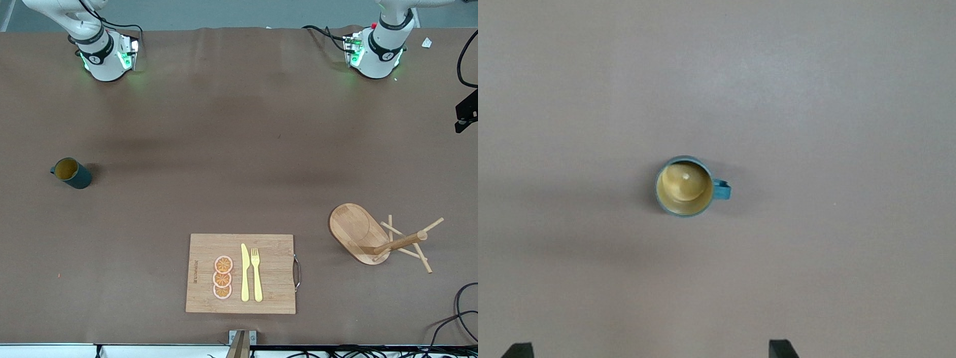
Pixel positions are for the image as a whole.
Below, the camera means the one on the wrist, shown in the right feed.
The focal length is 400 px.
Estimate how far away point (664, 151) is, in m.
0.63
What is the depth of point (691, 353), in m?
0.70
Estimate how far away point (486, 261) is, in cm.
68.1
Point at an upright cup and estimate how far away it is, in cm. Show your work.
Location: (686, 186)
Edges: (676, 158), (702, 211)
Size in the image = sqrt((702 - 676)**2 + (211 - 158)**2) = 59 px
Real size ~ 9.3 cm
Depth = focal length * real size / size in the image = 400 * 9.3 / 59 = 63.1 cm
